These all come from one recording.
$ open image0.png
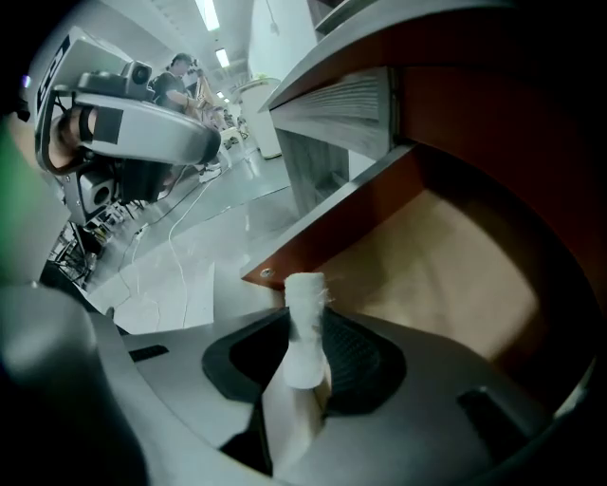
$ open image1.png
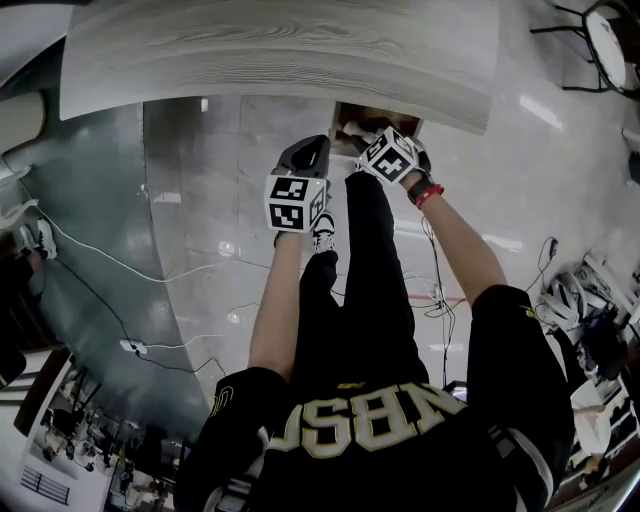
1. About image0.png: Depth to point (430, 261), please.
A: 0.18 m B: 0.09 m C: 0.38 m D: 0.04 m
B
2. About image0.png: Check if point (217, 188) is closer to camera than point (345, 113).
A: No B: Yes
A
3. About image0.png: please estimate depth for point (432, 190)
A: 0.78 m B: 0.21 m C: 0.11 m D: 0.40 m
C
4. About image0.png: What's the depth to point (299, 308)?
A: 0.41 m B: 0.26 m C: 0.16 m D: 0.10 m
D
